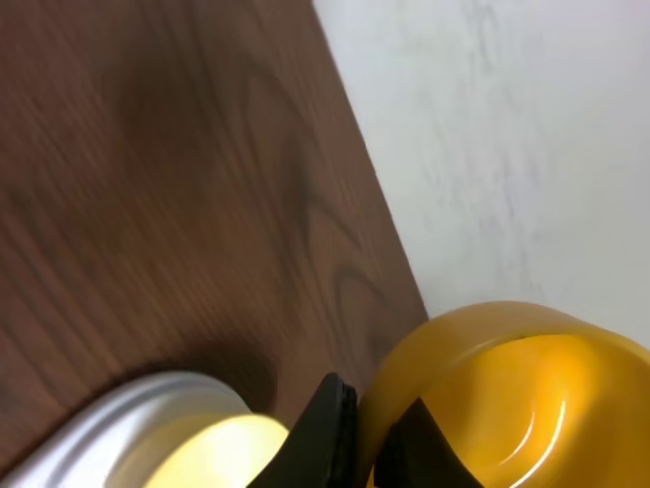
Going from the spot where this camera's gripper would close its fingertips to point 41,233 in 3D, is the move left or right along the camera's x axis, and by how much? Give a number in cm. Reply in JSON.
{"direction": "left", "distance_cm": 15.9}

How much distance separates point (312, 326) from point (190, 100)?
21.6 centimetres

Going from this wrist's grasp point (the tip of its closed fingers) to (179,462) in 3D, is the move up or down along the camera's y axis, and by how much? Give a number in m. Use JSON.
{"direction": "down", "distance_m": 0.074}

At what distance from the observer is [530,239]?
0.410 m

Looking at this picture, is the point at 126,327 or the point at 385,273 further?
the point at 385,273

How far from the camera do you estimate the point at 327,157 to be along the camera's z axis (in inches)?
16.24

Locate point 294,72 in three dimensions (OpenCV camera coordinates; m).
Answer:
(-0.025, -0.145, 0.375)

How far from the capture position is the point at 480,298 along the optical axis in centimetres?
50.4

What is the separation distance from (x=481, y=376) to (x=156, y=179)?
0.254m

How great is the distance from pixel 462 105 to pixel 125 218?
0.893ft

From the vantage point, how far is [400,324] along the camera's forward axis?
52.8 centimetres

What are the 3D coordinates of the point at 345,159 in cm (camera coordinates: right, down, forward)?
(2.1, -8.3, 43.3)

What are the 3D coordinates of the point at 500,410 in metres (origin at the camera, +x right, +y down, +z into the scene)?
(0.040, 0.038, 0.097)

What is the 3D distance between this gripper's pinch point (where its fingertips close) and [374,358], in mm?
410

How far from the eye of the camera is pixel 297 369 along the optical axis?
15.72 inches

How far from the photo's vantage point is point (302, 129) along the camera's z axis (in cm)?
38.6

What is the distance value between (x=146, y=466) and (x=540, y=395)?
204 millimetres

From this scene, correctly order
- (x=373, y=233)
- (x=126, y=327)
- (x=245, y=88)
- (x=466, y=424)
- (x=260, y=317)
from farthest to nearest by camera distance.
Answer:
1. (x=373, y=233)
2. (x=260, y=317)
3. (x=245, y=88)
4. (x=126, y=327)
5. (x=466, y=424)

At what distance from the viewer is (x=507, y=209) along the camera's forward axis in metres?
0.404

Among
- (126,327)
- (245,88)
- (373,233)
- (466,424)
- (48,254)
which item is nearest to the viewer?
(466,424)

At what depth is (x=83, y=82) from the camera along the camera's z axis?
0.259m

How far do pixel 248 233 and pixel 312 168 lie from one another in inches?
3.53

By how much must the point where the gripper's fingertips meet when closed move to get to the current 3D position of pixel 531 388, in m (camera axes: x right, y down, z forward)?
(0.038, -0.001, 0.000)

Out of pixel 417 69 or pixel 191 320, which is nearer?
pixel 191 320

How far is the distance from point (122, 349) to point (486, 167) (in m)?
0.321

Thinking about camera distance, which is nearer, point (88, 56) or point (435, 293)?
point (88, 56)

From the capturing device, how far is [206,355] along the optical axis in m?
0.328
